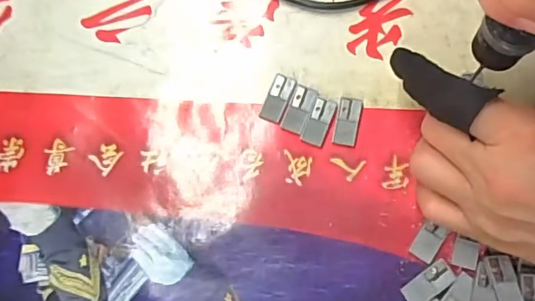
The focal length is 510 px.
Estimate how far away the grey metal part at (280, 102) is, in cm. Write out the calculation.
Opposite edges: (287, 77), (268, 121)
Physical size ≈ 2.8 cm
Size in the image = sqrt((287 - 268)^2 + (121 - 77)^2) = 48 px
Distance = focal length * physical size / size in the image = 510 * 2.8 / 48 = 29.8 cm
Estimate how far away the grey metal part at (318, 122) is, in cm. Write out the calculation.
Opposite edges: (327, 99), (309, 144)
Physical size ≈ 2.8 cm
Size in the image = sqrt((327 - 309)^2 + (144 - 99)^2) = 48 px
Distance = focal length * physical size / size in the image = 510 * 2.8 / 48 = 29.8 cm
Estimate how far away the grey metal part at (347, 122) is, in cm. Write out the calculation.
Opposite edges: (352, 98), (343, 146)
Physical size ≈ 2.8 cm
Size in the image = sqrt((352 - 343)^2 + (146 - 98)^2) = 49 px
Distance = focal length * physical size / size in the image = 510 * 2.8 / 49 = 29.1 cm
